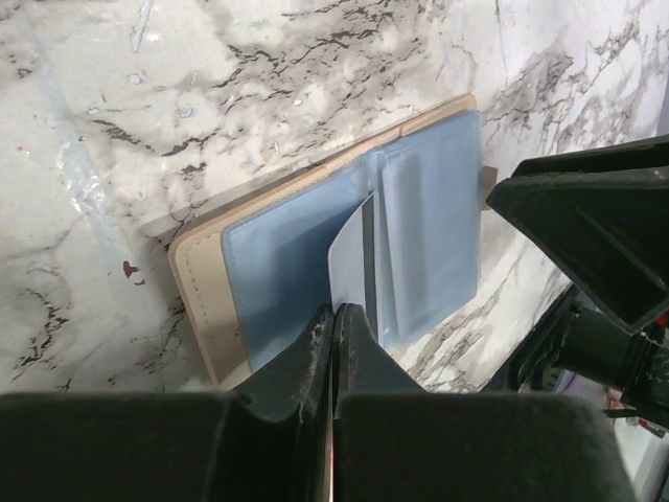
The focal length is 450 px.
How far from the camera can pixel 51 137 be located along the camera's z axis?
10.0 cm

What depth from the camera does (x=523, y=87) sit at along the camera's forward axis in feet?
0.798

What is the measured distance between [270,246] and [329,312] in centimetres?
2.9

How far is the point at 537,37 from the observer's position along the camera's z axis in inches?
9.43

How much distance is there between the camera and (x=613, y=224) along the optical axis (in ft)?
0.552

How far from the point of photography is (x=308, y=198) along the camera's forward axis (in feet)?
0.487

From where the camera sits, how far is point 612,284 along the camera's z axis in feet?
0.573

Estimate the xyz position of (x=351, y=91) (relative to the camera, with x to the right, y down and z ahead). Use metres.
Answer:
(0.006, -0.055, 0.156)

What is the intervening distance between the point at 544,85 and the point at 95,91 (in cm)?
24.6

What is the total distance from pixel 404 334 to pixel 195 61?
0.469 feet

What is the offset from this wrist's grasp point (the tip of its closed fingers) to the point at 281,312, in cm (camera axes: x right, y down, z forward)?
(-2.0, 0.0, 0.4)

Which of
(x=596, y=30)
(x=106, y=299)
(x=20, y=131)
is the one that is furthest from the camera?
(x=596, y=30)

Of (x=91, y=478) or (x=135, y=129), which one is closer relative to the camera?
(x=91, y=478)

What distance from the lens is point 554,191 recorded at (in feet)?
0.589

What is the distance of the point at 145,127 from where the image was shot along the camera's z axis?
112 mm

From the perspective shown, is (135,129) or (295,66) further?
(295,66)

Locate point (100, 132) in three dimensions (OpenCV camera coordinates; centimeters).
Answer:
(-5.3, -2.7, 10.6)

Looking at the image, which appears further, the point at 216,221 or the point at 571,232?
the point at 571,232

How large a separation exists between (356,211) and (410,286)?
5.5 centimetres

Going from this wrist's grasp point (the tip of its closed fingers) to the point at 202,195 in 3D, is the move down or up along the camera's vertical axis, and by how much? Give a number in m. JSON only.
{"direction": "up", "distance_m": 0.036}

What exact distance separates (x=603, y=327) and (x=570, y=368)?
0.161 ft

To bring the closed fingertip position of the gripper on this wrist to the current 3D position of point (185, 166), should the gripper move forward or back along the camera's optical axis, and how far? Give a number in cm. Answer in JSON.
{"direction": "back", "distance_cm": 2.7}

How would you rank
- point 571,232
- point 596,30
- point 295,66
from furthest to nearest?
point 596,30
point 571,232
point 295,66

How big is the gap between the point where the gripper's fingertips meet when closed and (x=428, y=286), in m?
0.076

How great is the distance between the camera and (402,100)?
0.176m

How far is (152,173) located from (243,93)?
0.034 metres

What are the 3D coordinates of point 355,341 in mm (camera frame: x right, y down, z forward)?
(5, 21, 105)
